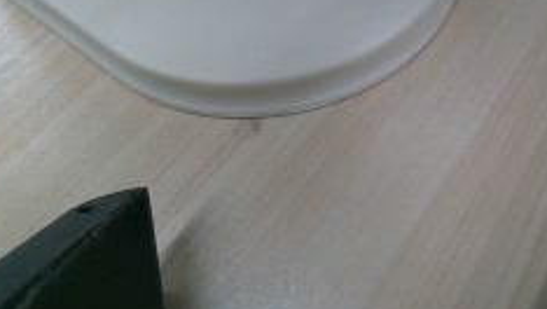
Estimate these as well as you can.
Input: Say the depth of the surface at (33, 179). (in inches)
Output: 4.8 in or so.
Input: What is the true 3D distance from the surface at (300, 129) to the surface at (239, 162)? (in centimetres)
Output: Just about 1.6 cm.
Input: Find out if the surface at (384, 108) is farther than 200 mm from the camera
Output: No
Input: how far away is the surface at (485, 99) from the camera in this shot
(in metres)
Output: I'd estimate 0.114 m.
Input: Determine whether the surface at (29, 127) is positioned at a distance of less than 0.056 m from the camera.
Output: No
